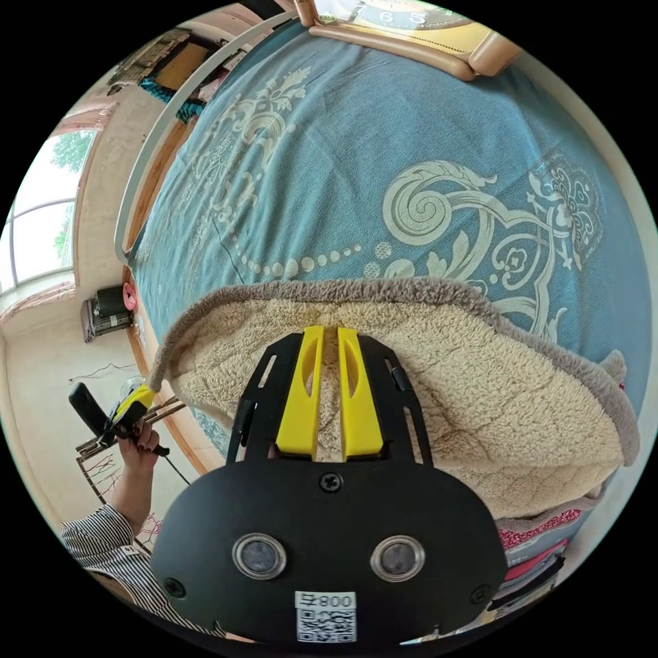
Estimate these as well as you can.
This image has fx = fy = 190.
How far into the scene is point column 432, row 212, counting from the camera? Measure in centimetres.

About 12.2 cm

Depth of point column 385, row 423 from the viewer? Measure in centimetres.

About 6.6 cm

What's the z-distance of point column 285, row 386 from the camera? Measure in centimetres.

About 8.0 cm

please estimate depth for point column 304, row 430
Measure in centimetres.

About 6.4 cm

Based on this photo, what's the distance between point column 365, row 406 and point column 432, row 212? Measure in centimetres.

About 15.0 cm

What is the true 3D distance from point column 474, row 205 to point column 304, row 430? Measure in centimetres.

About 18.5 cm

